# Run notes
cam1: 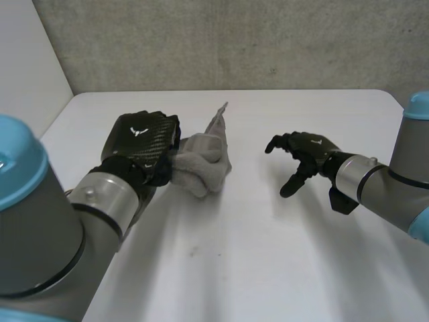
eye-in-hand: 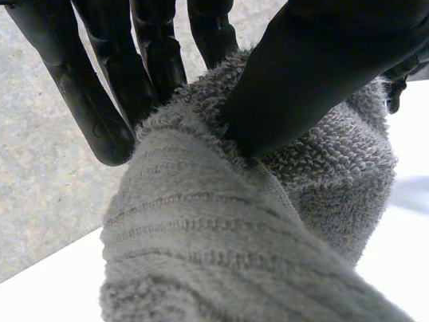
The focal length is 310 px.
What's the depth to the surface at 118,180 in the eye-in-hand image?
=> 28.3 inches
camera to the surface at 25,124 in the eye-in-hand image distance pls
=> 24.4 inches
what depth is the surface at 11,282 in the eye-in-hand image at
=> 24.4 inches
